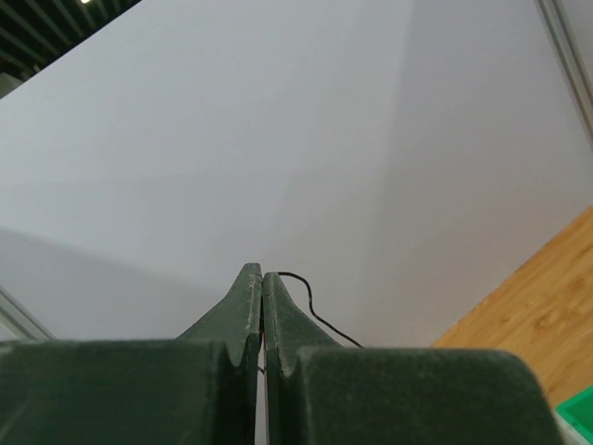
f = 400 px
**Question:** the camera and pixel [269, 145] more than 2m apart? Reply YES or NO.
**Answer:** NO

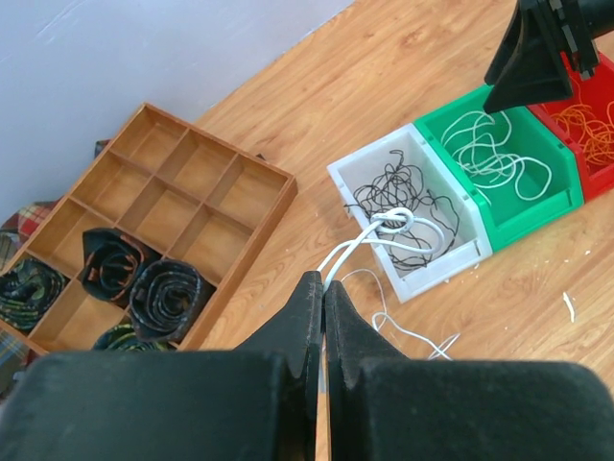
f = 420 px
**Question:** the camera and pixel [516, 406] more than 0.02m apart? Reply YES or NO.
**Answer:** YES

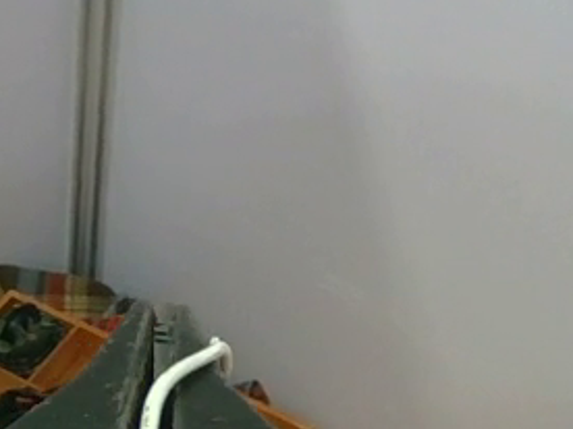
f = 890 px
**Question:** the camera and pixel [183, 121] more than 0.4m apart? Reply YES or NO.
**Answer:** YES

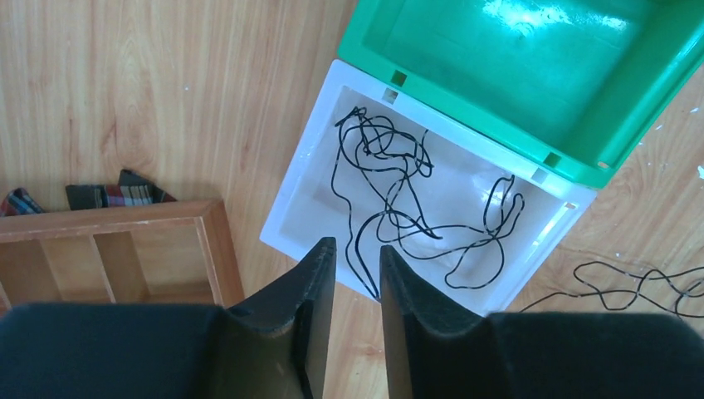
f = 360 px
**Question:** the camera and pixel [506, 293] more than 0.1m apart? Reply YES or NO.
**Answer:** YES

